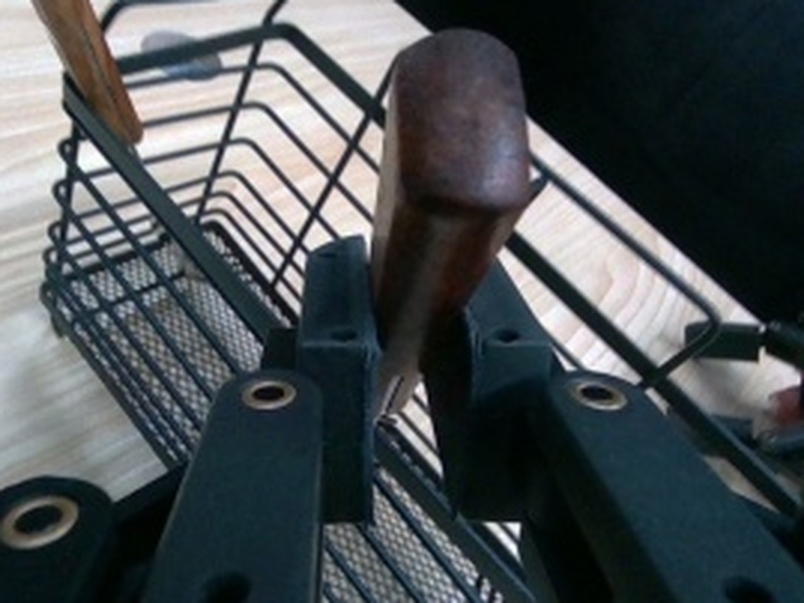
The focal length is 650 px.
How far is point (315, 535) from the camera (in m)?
0.054
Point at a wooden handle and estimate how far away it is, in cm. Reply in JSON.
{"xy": [76, 31], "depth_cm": 14.1}
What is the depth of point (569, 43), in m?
1.240
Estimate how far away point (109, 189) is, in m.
0.306
